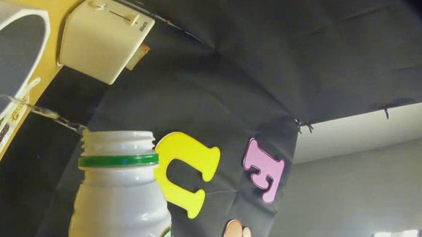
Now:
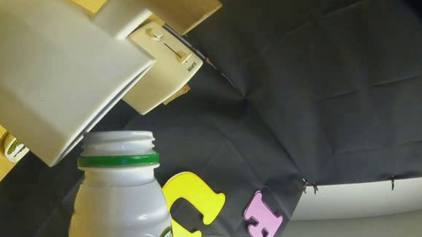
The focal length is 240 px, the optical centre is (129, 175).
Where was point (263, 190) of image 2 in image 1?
[257, 136]
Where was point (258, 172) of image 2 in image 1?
[247, 119]
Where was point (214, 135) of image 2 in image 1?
[193, 92]
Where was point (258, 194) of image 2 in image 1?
[253, 141]
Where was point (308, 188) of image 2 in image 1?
[302, 128]
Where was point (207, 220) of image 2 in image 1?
[207, 177]
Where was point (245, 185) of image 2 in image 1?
[237, 134]
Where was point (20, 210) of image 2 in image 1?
[18, 206]
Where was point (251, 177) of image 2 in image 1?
[242, 125]
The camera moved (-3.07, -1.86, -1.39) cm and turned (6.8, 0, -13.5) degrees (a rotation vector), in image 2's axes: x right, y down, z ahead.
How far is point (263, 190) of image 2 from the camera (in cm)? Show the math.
Match in image 1: (257, 136)
Lens distortion: too large to triangulate
Depth ≈ 118.7 cm
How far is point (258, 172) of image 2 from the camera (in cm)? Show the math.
Match in image 1: (247, 119)
Lens distortion: too large to triangulate
Depth ≈ 117.5 cm
